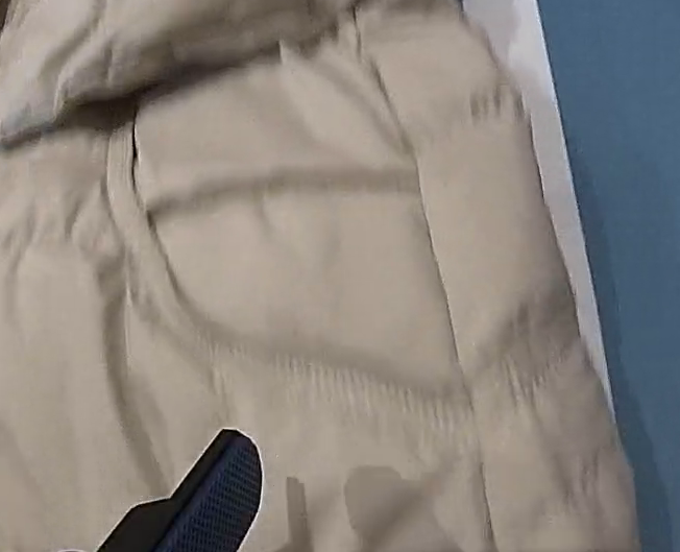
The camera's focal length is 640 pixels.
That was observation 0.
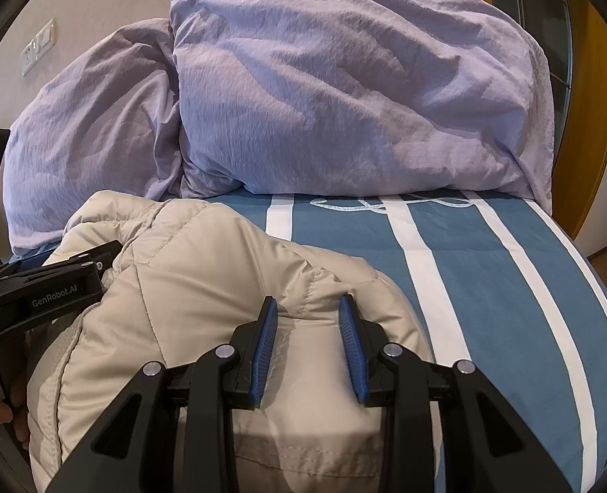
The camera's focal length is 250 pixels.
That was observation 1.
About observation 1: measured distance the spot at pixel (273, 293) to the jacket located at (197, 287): 4 cm
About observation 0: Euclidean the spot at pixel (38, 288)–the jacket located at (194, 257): 6 cm
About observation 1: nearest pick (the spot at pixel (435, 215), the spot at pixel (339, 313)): the spot at pixel (339, 313)
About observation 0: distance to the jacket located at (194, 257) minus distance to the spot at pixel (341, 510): 3 cm
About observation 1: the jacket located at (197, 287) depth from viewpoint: 11 cm
